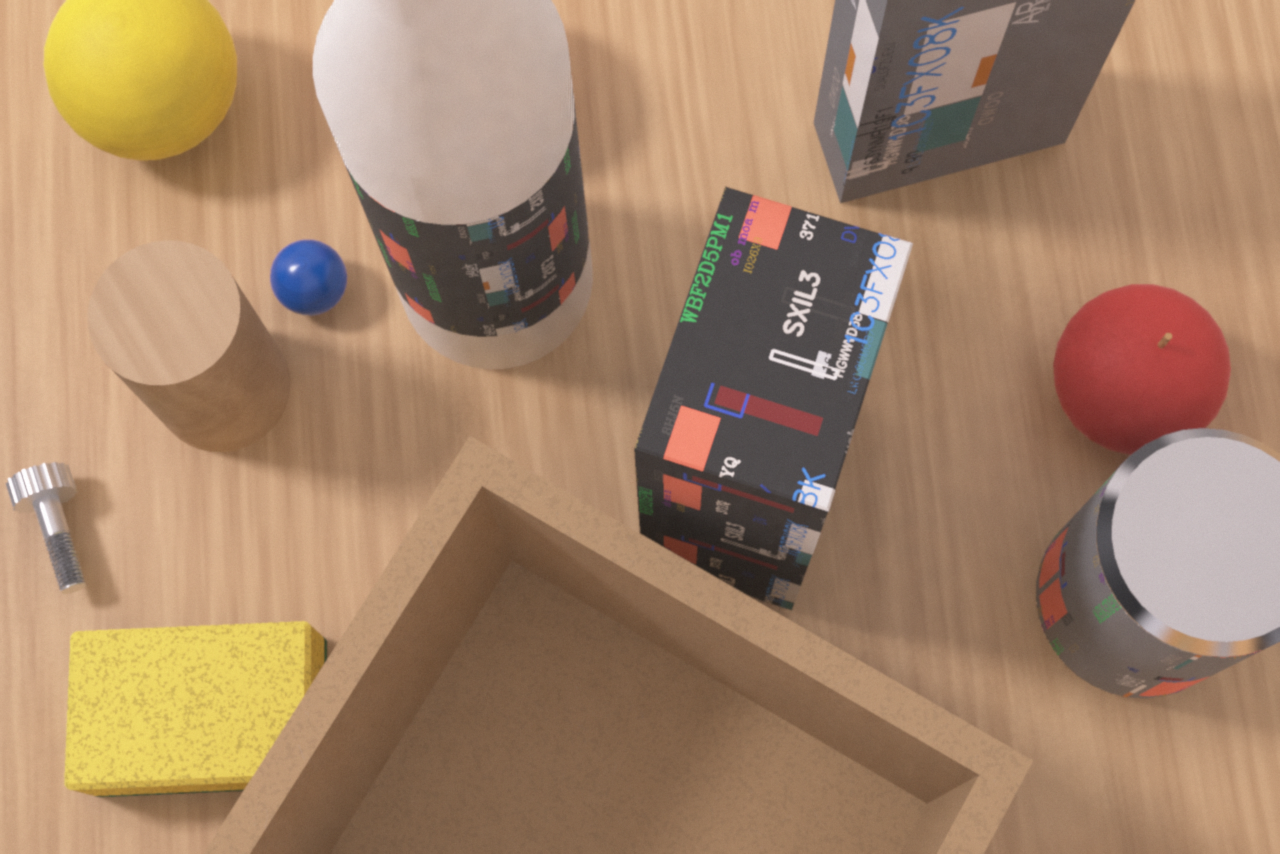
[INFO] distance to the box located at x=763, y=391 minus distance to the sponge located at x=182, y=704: -10.7 cm
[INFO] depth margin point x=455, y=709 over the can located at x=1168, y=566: 9.8 cm
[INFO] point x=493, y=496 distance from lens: 59.2 cm
